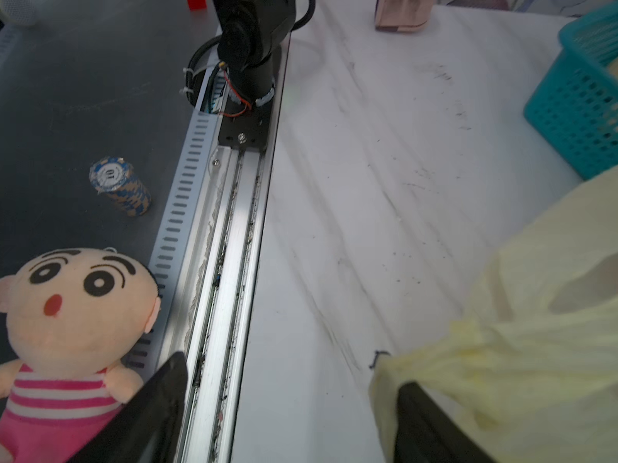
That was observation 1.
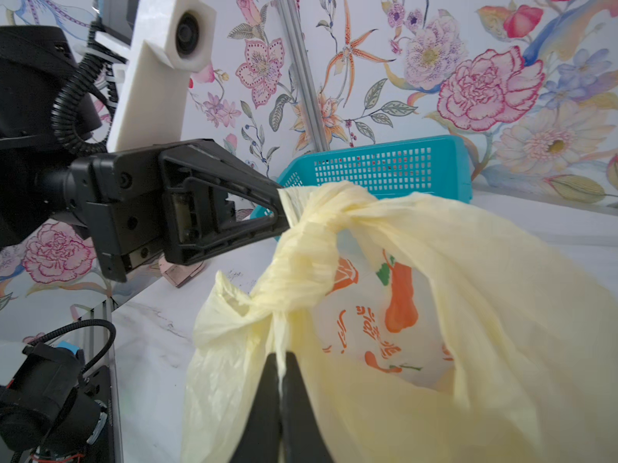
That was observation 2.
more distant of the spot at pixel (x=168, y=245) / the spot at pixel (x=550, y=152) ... The spot at pixel (x=550, y=152)
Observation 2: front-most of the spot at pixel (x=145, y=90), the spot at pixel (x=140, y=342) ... The spot at pixel (x=145, y=90)
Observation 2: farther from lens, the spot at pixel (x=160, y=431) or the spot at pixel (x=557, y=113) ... The spot at pixel (x=557, y=113)
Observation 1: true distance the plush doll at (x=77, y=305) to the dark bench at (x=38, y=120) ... 33.2 cm
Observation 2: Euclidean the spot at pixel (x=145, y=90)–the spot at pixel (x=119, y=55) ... 2.3 cm
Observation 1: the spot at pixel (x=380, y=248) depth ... 33.4 cm
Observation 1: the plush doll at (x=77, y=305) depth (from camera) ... 18.7 cm
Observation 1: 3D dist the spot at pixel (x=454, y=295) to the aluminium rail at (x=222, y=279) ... 27.2 cm
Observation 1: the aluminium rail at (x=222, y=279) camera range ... 29.8 cm
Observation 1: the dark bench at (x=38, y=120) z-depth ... 33.2 cm
